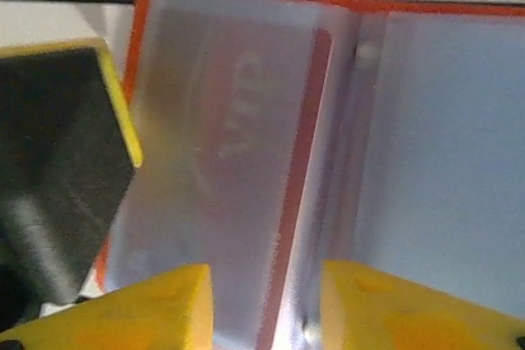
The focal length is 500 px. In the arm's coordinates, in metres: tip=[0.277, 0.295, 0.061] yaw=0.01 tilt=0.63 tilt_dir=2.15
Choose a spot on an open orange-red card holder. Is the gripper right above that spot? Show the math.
Open orange-red card holder: pixel (483, 176)
Spot straight below the gripper: (321, 244)
Gap right in the image ~ 0.039 m
Gap up in the image ~ 0.019 m
Image right, in the arm's axes = (cos(yaw), sin(yaw)) = (cos(0.01), sin(0.01)) = (1.000, 0.010)
Image up, in the arm's axes = (-sin(yaw), cos(yaw)) = (-0.010, 1.000)
Move = gap right * image right + gap up * image up = 0.039 * (1.000, 0.010) + 0.019 * (-0.010, 1.000) = (0.039, 0.019) m
Target = tip + move = (0.277, 0.295) + (0.039, 0.019) = (0.316, 0.314) m
Distance to move = sqrt(0.039**2 + 0.019**2) = 0.043 m
Lined up (within 0.02 m)? 0.043 >= 0.02, so no
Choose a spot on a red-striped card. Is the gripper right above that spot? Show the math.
Red-striped card: pixel (229, 150)
Spot straight below the gripper: (321, 244)
Gap right in the image ~ -0.025 m
Gap up in the image ~ 0.024 m
Image right, in the arm's axes = (cos(yaw), sin(yaw)) = (cos(0.01), sin(0.01)) = (1.000, 0.010)
Image up, in the arm's axes = (-sin(yaw), cos(yaw)) = (-0.010, 1.000)
Move = gap right * image right + gap up * image up = -0.025 * (1.000, 0.010) + 0.024 * (-0.010, 1.000) = (-0.025, 0.024) m
Target = tip + move = (0.277, 0.295) + (-0.025, 0.024) = (0.252, 0.319) m
Distance to move = sqrt((-0.025)**2 + 0.024**2) = 0.035 m
Lined up (within 0.02 m)? 0.035 >= 0.02, so no
